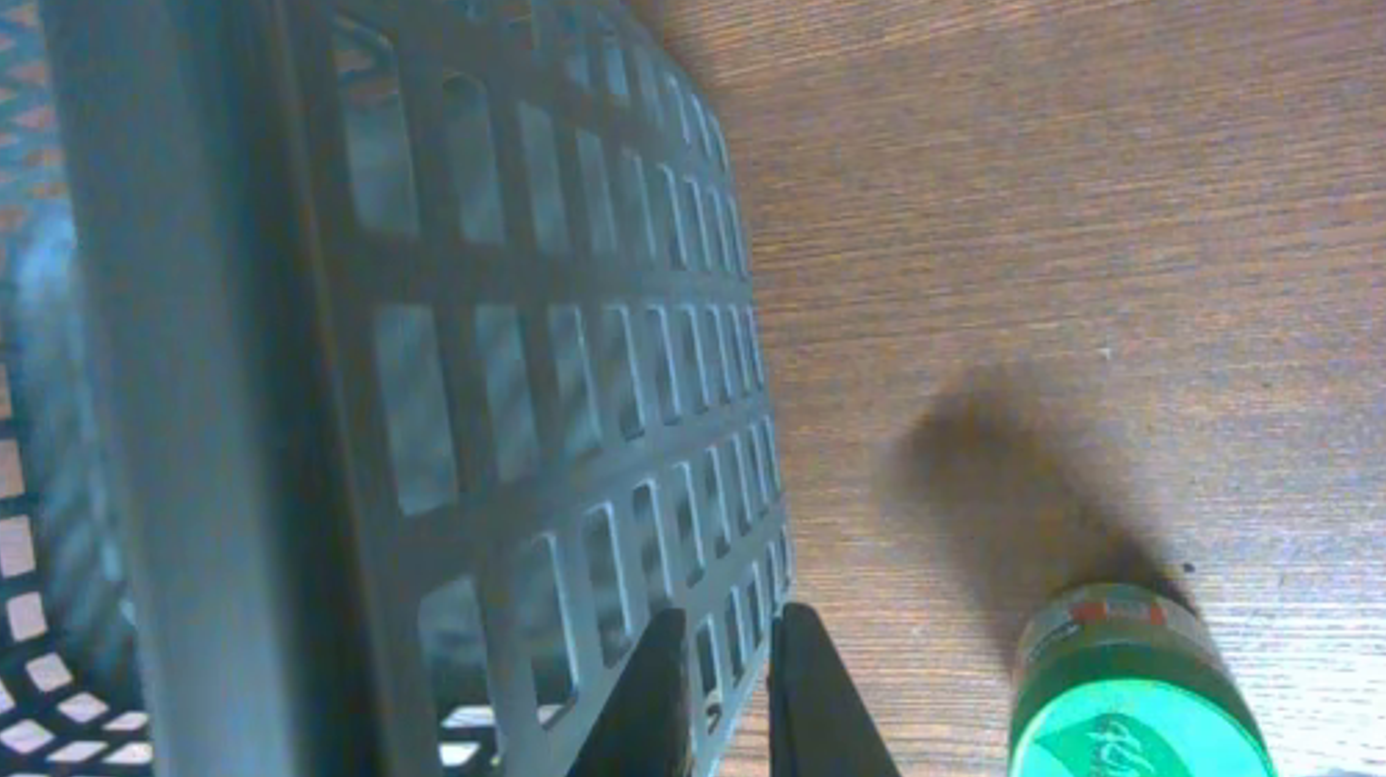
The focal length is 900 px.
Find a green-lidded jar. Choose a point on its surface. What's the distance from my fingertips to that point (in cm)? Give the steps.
Where the fingertips would meet: at (742, 653), depth ≈ 9.5 cm
Green-lidded jar: at (1135, 739), depth ≈ 22.7 cm
Forward = object depth − fingertip depth = 22.7 − 9.5 = 13.2 cm
Right of the fingertips ≈ 10.0 cm
Down from the fingertips ≈ 7.1 cm
Distance = √(forward² + right² + down²) = √(13.2² + 10.0² + 7.1²) = 18.0 cm
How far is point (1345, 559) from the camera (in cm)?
28.3
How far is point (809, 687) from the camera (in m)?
0.07
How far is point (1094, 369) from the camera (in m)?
0.30
